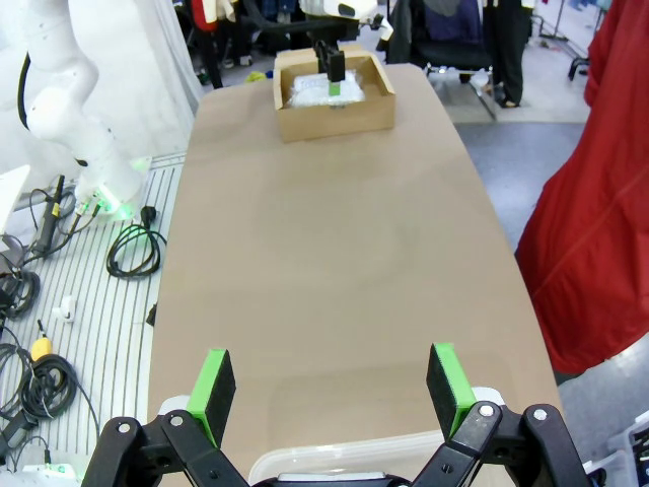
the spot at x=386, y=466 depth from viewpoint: 41.0 cm
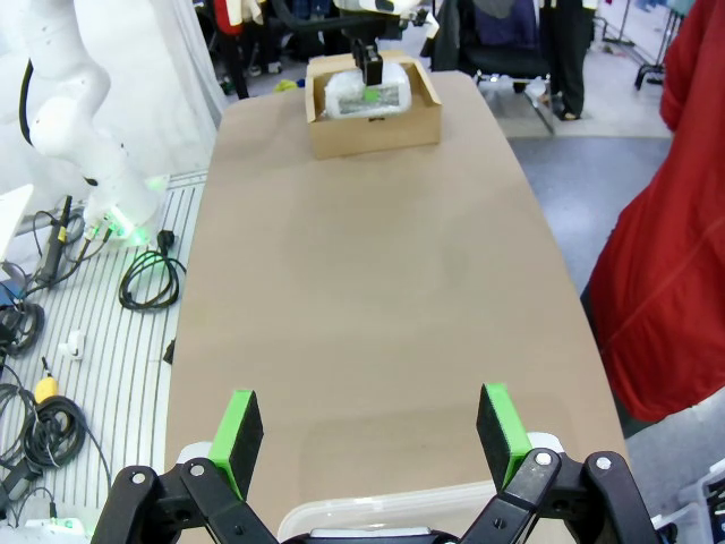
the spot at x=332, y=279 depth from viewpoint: 60.6 cm
